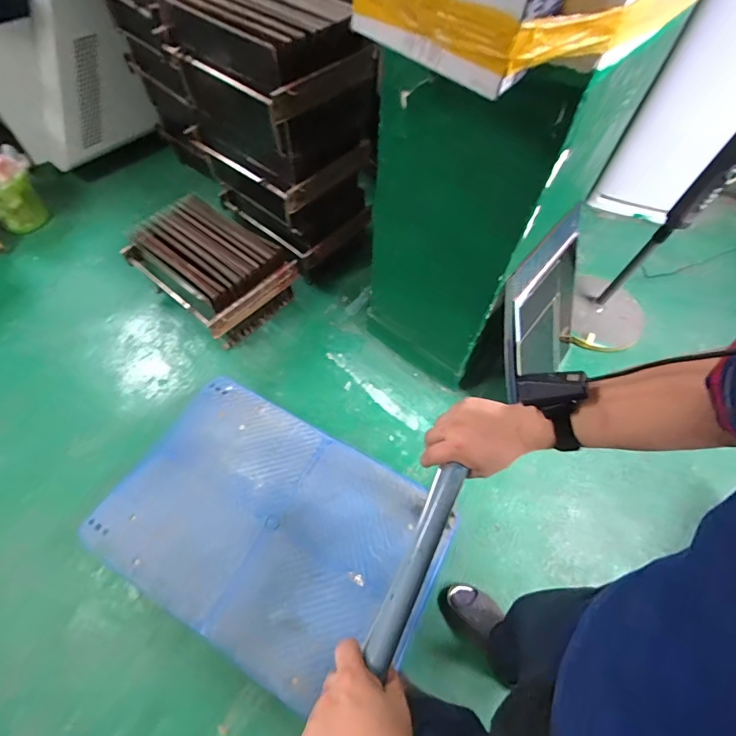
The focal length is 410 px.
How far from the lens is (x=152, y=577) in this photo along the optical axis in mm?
1028

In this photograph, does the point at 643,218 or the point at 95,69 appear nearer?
the point at 95,69

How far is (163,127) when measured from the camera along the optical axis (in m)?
2.06

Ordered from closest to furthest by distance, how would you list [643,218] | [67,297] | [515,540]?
[515,540] < [67,297] < [643,218]

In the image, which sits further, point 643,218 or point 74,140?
point 643,218

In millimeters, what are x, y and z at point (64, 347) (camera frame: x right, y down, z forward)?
(-1215, -86, 1623)

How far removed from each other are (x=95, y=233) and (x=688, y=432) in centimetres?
239.6

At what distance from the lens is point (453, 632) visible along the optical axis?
3.723 feet

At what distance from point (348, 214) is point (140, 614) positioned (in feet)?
5.09

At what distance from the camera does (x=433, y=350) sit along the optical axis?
147.2 cm

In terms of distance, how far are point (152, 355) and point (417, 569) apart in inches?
56.52

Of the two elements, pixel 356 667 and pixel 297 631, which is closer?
pixel 356 667

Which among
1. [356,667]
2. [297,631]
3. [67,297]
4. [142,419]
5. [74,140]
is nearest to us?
[356,667]

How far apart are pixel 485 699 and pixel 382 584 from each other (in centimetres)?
38.6

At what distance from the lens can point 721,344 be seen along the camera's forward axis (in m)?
1.63

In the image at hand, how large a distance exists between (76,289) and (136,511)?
106.4 cm

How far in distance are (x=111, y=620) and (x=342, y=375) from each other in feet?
3.19

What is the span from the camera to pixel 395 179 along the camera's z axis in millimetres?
1034

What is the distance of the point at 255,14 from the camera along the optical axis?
113.3 centimetres

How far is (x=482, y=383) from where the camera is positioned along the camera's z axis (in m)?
1.58

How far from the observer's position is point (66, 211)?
2008 millimetres

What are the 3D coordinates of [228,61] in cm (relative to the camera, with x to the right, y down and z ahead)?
(-49.1, -108.1, 138.2)

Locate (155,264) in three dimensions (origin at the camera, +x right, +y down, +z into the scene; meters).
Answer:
(-0.796, -0.392, 1.508)
